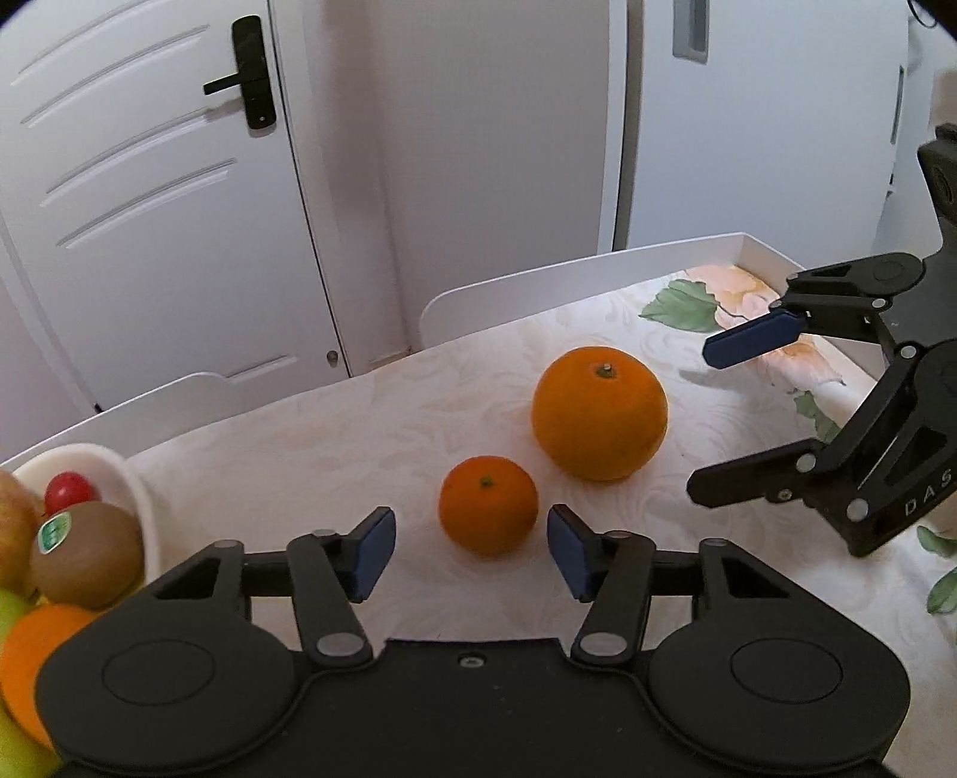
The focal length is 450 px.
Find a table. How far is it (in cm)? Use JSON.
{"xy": [299, 419], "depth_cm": 21.4}
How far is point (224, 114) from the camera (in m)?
0.678
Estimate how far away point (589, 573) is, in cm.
9.5
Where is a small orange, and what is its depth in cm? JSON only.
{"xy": [488, 504], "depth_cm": 14.7}
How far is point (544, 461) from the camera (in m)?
0.193
